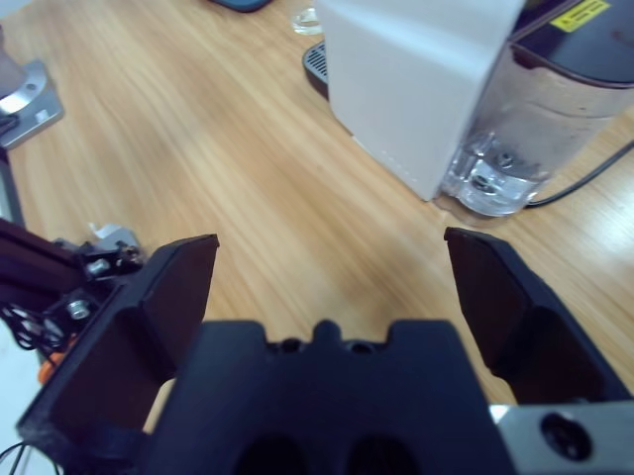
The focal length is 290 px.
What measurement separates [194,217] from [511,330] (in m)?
0.33

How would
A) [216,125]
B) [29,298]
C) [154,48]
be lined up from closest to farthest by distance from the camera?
[29,298], [216,125], [154,48]

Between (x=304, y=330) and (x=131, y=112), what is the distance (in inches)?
15.53

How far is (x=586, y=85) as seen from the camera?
14.4 centimetres

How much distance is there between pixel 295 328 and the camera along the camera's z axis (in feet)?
0.89

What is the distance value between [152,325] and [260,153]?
317 mm

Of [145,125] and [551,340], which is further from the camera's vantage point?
[145,125]

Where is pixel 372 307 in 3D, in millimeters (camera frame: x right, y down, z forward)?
(44, 52, 273)

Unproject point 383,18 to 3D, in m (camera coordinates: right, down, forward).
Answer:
(0.043, -0.172, 0.215)

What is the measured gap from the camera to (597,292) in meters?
0.26

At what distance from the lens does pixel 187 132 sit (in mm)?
384

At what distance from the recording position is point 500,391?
22.3 centimetres

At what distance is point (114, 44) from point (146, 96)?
173mm

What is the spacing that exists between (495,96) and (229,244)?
262 mm

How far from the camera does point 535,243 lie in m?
0.28

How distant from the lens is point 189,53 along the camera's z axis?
45.2 centimetres

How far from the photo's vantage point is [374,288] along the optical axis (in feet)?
0.92

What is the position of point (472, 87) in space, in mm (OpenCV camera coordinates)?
(93, -104, 185)

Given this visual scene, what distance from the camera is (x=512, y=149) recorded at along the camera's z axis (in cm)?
20.5

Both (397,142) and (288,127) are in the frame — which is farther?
(288,127)

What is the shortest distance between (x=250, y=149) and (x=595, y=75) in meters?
0.32

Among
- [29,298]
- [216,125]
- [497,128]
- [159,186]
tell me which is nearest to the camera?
[497,128]

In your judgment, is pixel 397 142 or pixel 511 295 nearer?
pixel 511 295
